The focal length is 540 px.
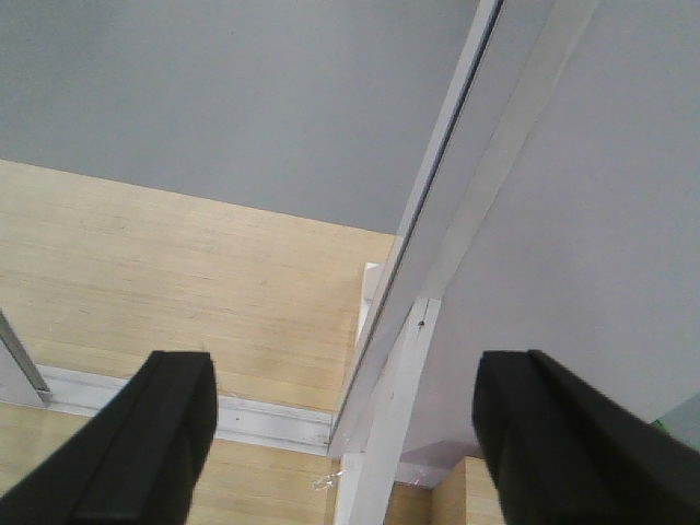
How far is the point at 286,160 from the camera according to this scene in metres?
1.569

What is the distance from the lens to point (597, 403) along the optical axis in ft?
0.335

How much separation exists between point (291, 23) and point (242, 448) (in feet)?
4.235

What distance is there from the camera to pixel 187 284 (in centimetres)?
124.6

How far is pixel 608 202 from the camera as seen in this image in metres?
0.491

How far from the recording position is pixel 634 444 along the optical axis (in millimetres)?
85

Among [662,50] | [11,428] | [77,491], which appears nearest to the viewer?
[77,491]

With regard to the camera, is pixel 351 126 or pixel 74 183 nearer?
pixel 74 183

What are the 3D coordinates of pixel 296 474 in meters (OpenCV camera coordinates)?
(-0.104, 0.427, 1.017)

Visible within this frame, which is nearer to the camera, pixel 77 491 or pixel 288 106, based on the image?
pixel 77 491

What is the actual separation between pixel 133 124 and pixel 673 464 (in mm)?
1647

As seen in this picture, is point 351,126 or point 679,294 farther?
point 351,126

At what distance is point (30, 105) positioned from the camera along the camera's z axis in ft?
4.947

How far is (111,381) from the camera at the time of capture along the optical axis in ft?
3.516

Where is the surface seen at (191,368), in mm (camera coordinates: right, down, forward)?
(-35, 27, 119)

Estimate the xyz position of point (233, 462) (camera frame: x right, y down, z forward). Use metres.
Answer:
(-0.221, 0.402, 1.011)

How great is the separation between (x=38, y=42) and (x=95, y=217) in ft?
2.362

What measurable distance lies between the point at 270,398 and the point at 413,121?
978 millimetres

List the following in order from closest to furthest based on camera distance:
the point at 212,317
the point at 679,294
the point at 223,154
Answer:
1. the point at 679,294
2. the point at 212,317
3. the point at 223,154

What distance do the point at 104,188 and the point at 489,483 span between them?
1.115 metres

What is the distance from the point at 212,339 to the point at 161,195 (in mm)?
443

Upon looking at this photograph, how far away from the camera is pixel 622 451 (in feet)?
0.273

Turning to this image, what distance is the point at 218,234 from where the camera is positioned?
4.437 ft
